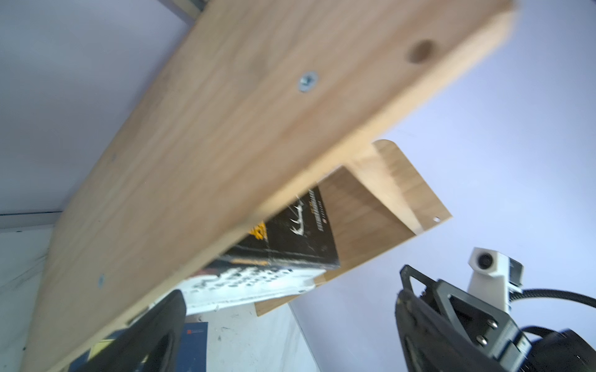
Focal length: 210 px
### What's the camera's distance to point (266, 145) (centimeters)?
~10.0 centimeters.

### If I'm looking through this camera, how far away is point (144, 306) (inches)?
~5.5 inches.

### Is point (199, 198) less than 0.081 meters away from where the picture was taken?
Nope.

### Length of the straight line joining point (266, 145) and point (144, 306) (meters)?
~0.133 meters.

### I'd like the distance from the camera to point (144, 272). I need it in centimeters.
~13.6 centimeters.

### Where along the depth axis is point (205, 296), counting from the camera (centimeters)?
~19.3 centimeters.

